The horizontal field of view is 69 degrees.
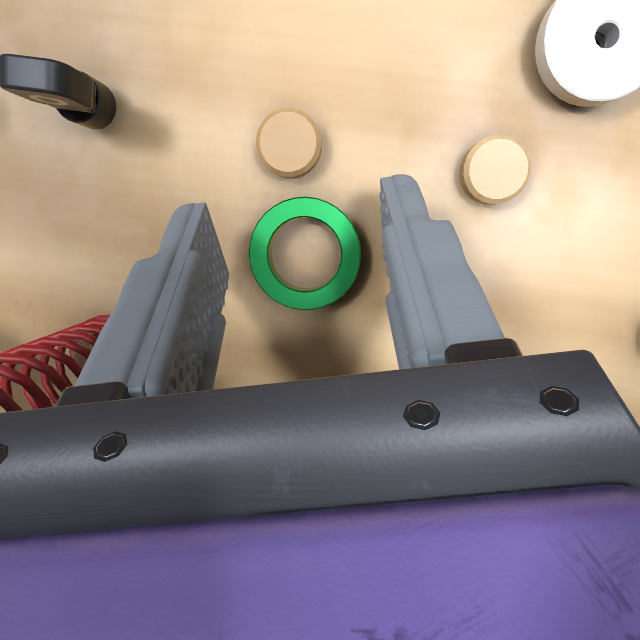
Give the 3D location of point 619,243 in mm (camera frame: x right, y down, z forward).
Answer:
(105, -27, 164)

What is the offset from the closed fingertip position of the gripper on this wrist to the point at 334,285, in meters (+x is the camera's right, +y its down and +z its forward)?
(0.012, 0.017, 0.012)

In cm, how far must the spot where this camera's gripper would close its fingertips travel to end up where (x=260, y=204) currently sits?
2.5

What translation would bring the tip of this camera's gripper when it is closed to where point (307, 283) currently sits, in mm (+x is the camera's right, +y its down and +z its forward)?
(2, 16, 22)

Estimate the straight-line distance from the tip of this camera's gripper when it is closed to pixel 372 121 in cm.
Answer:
4.7

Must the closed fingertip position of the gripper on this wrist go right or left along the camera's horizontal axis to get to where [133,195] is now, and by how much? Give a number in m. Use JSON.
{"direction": "left", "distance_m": 0.061}

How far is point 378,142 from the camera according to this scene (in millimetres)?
161

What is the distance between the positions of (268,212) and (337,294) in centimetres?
3.7

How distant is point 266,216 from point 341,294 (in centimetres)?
3.7

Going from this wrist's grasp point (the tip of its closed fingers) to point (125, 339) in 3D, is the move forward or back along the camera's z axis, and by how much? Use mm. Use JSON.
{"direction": "back", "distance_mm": 53}

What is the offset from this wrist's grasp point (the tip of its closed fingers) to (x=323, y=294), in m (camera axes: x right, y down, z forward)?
(0.008, 0.020, 0.013)

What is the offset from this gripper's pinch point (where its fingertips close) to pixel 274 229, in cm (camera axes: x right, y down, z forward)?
(-0.9, -0.2, 1.0)

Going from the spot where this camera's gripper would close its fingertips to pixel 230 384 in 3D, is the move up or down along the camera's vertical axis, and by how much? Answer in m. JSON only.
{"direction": "down", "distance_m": 0.054}

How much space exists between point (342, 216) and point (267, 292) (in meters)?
0.037

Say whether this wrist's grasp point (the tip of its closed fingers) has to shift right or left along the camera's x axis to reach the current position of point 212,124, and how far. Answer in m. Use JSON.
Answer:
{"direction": "left", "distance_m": 0.031}

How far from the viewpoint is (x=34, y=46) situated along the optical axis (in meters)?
0.161

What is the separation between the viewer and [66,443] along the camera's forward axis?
0.067m

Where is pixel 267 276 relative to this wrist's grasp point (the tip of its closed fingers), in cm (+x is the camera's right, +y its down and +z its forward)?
(-1.2, 1.4, 1.3)

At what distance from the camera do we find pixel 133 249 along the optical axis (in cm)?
17.3

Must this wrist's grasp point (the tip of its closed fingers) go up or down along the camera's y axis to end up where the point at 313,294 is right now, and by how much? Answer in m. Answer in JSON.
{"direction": "down", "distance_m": 0.020}
